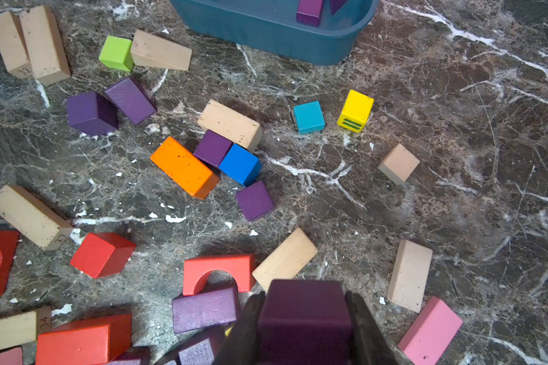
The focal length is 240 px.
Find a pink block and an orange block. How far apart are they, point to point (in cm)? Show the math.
Pink block: at (424, 343), depth: about 22.4 cm
Orange block: at (184, 168), depth: about 23.6 cm
Offset across the image: about 28.2 cm
Depth offset = 23.6 - 22.4 = 1.2 cm
Total distance = sqrt(offset across the image^2 + depth offset^2) = sqrt(28.2^2 + 1.2^2) = 28.2 cm
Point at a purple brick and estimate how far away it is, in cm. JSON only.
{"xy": [126, 94], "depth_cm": 25.6}
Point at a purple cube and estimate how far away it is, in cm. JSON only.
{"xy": [91, 111], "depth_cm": 24.2}
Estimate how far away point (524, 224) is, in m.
0.27
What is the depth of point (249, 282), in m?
0.22
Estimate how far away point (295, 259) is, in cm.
22.3
